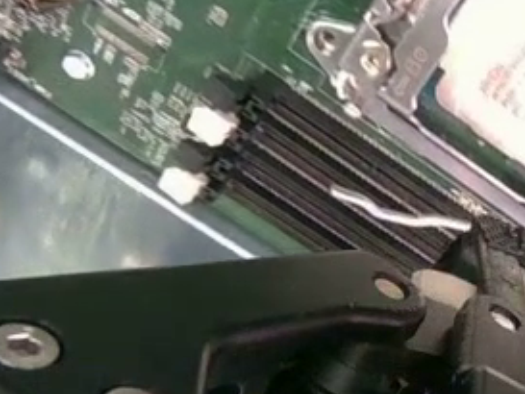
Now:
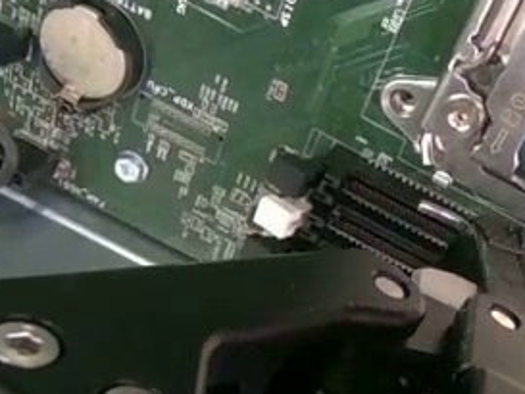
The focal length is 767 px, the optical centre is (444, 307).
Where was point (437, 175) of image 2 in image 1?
[349, 108]
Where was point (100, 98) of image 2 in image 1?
[56, 0]
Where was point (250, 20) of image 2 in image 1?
out of view
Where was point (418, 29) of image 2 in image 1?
out of view
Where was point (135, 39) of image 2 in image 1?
out of view
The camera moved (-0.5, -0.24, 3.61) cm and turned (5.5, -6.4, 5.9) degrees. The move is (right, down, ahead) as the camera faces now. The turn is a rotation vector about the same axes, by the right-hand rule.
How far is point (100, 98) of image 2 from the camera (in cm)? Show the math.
In image 1: (56, 0)
Lens distortion: too large to triangulate
Depth by eye ~ 16.6 cm
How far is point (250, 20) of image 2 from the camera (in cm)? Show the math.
In image 1: out of view, so can't triangulate
Depth by eye ~ 15.6 cm
